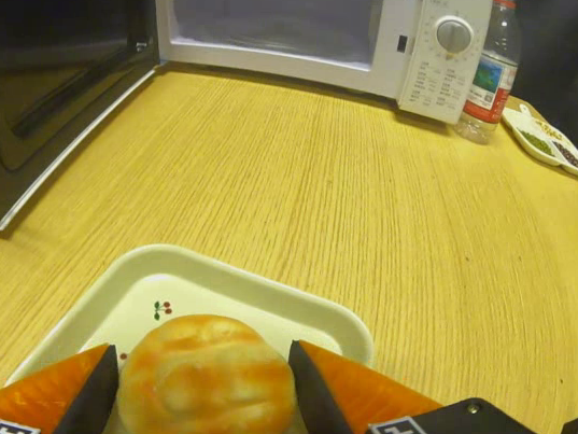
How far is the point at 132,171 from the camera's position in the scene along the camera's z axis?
0.260 metres

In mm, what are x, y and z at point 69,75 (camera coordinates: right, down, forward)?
(-170, -134, 223)

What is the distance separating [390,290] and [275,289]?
0.264 feet

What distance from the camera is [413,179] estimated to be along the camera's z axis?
0.305 meters

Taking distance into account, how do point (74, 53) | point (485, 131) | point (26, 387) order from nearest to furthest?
point (26, 387)
point (74, 53)
point (485, 131)

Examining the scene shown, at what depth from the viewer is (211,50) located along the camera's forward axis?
389 millimetres

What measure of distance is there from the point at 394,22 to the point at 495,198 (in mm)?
228

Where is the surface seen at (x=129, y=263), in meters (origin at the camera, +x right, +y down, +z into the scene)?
(-0.087, 0.030, 0.178)

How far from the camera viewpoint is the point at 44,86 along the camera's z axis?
0.641 ft

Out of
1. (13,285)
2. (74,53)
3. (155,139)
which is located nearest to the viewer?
(13,285)

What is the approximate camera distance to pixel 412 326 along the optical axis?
195 mm

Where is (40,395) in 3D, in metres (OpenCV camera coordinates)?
(-0.078, 0.071, 0.081)

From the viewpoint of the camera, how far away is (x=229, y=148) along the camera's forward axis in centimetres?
29.7

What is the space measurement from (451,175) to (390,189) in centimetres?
8.7

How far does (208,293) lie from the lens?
18.6 cm

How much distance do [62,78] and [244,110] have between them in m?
0.188

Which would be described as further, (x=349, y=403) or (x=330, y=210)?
(x=330, y=210)

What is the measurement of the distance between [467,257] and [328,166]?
144 mm

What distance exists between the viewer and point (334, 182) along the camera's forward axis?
284 millimetres

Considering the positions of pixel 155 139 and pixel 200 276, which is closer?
pixel 200 276

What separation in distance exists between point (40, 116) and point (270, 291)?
8.38 inches

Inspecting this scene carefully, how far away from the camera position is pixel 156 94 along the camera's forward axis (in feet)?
1.215

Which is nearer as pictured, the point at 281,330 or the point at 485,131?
the point at 281,330
